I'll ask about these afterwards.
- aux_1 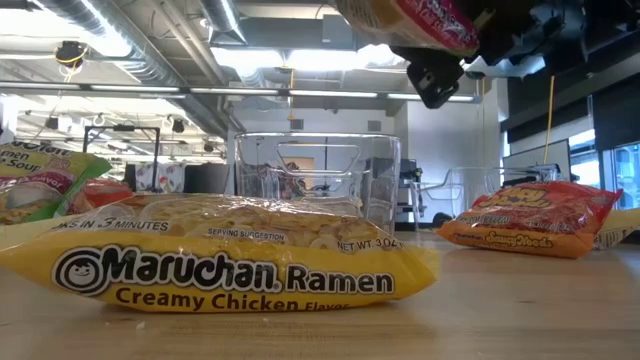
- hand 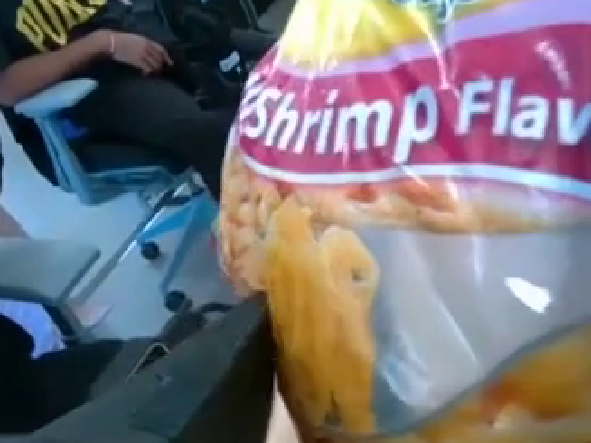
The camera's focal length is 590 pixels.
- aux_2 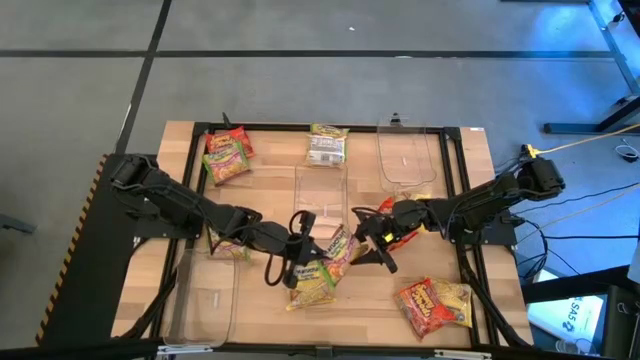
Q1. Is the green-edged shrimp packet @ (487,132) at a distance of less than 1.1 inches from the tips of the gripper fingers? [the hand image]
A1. No

